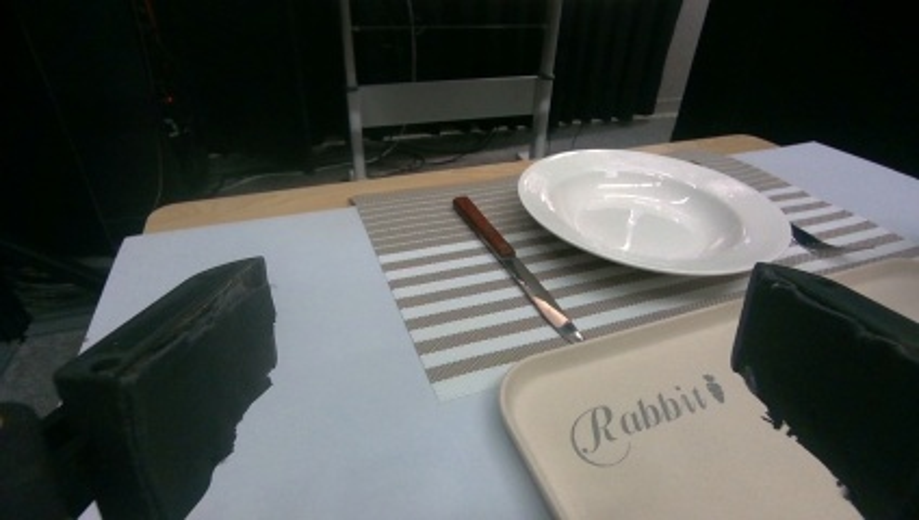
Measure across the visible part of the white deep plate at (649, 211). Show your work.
Physical size ≈ 20.7 cm
Edges: (518, 185), (790, 239)
Size in pixels = √((790 − 518)² + (239 − 185)²) = 277 px
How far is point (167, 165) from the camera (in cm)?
128.5
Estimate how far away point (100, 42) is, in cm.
104.5
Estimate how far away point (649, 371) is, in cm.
27.5
